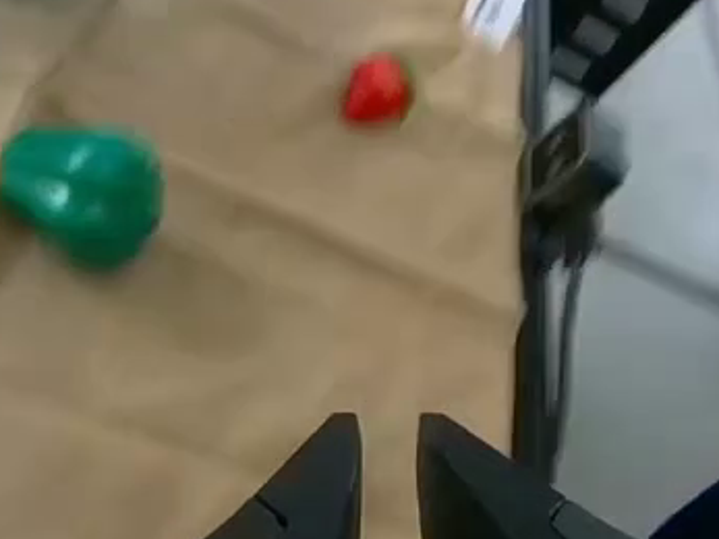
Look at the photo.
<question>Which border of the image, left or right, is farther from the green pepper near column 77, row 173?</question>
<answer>Right.</answer>
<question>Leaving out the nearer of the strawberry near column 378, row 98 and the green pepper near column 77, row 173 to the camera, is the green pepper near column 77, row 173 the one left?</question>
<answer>No.</answer>
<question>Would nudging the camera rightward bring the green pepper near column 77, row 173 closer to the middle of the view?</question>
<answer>No.</answer>
